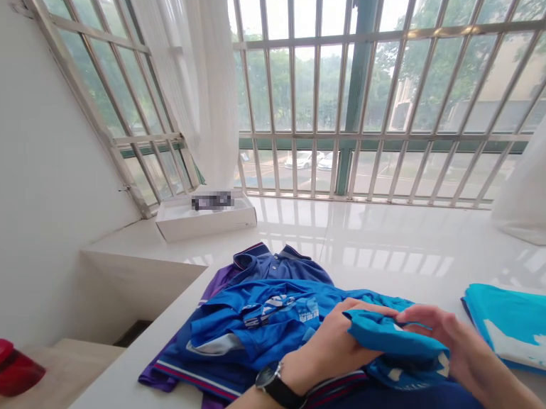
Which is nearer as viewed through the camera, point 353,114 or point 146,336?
point 146,336

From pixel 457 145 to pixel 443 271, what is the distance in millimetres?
933

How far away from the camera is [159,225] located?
854 millimetres

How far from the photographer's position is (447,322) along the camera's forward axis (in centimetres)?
22.3

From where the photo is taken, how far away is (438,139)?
86.4cm

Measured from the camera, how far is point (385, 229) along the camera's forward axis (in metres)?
1.200

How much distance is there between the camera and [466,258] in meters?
1.062

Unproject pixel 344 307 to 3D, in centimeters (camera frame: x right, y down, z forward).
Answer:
(11.0, 20.8, 31.3)

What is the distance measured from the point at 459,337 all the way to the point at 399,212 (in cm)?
102.0

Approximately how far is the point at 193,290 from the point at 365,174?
95.7 centimetres

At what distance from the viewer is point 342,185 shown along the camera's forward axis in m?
1.149

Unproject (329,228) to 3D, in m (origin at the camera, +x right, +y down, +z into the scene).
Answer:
(0.360, 0.202, 1.330)

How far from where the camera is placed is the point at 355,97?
0.936 meters

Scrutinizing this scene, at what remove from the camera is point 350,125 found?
0.994 m

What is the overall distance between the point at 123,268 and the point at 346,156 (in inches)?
51.18

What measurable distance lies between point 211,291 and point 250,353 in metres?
0.213

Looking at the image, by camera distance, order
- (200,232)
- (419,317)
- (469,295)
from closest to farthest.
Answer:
1. (419,317)
2. (469,295)
3. (200,232)

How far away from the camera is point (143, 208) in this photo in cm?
112.7

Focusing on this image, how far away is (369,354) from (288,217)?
44.23 inches

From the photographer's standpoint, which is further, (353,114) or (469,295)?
(353,114)

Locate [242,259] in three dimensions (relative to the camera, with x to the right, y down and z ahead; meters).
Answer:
(-0.072, 0.181, 0.552)

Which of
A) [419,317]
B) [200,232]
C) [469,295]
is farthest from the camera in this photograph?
[200,232]
